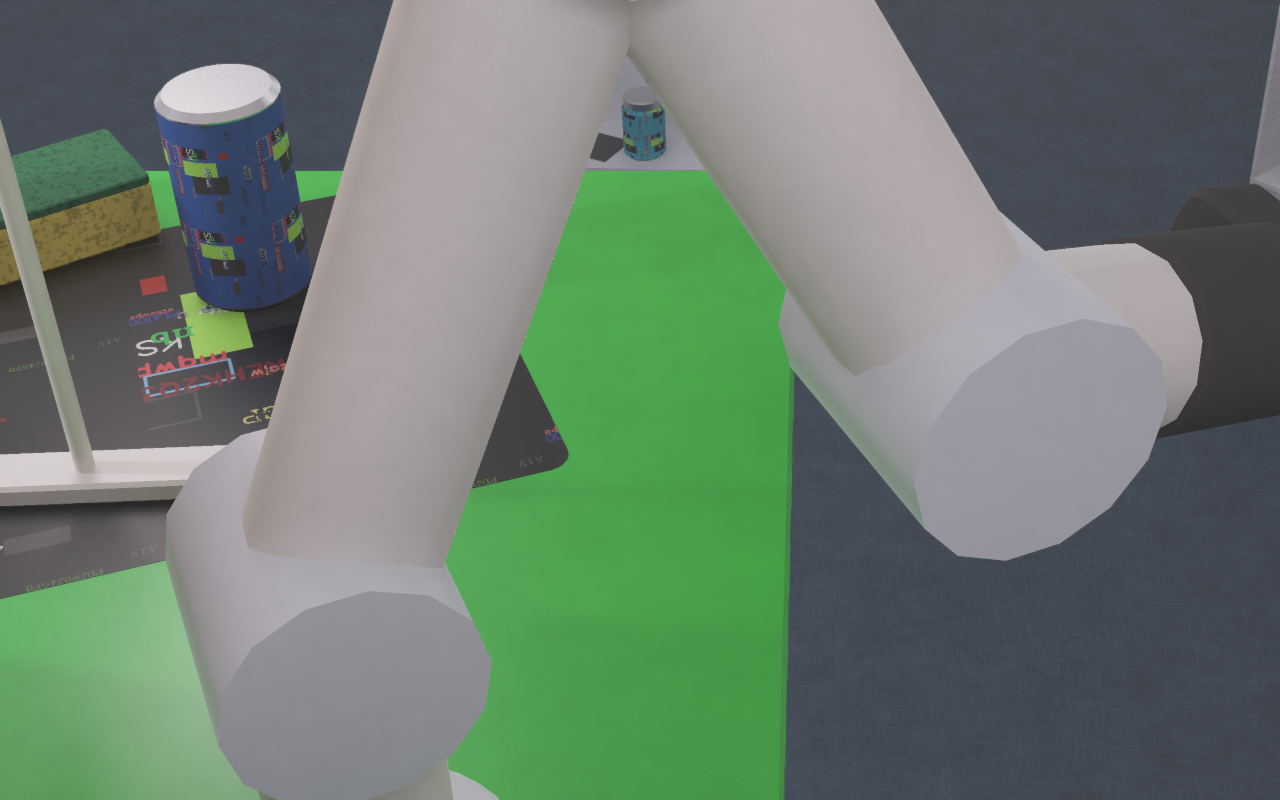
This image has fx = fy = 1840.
The camera is separated from the surface at <1045, 236> by 2699 millimeters.
From the viewpoint of this photo, the can at <235, 186> is 968 millimeters away.
Comparing the surface at <873, 558> with the surface at <718, 556>, the object at greater depth is the surface at <873, 558>.
The 3D distance between the can at <235, 186> and the surface at <666, 235> comes to 248 millimeters.
The distance between the lens and the surface at <83, 649> is 802 millimeters.
Straight-line distance, the surface at <273, 374> to the surface at <900, 550>: 1293 millimeters.
From the lens, the surface at <273, 374> is about 967 millimeters away.
